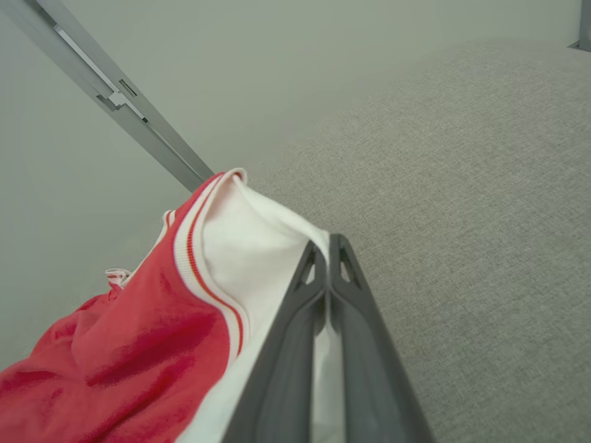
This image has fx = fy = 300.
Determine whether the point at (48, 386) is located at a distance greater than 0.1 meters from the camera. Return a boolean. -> True
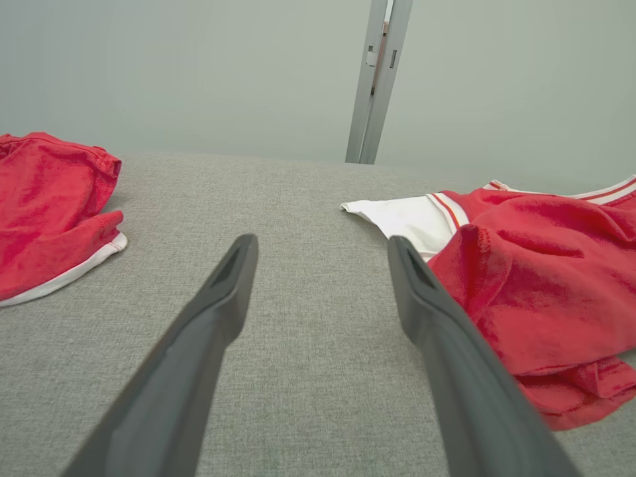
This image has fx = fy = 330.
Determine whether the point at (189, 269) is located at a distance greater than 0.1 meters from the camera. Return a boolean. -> True
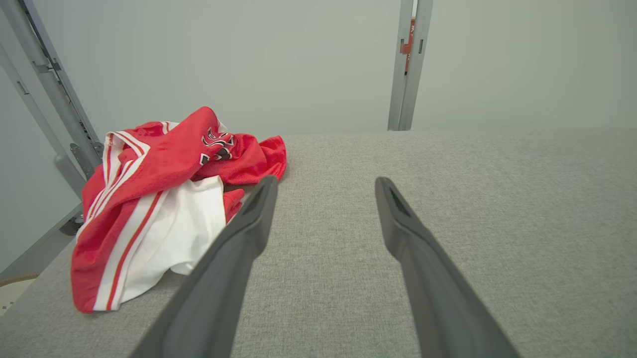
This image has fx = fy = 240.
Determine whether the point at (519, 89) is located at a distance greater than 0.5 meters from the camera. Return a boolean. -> True
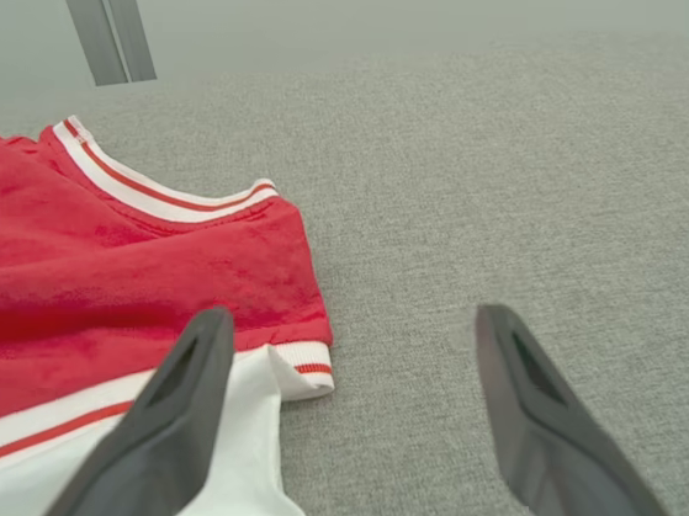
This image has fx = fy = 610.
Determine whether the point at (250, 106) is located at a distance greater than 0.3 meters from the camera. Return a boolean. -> True
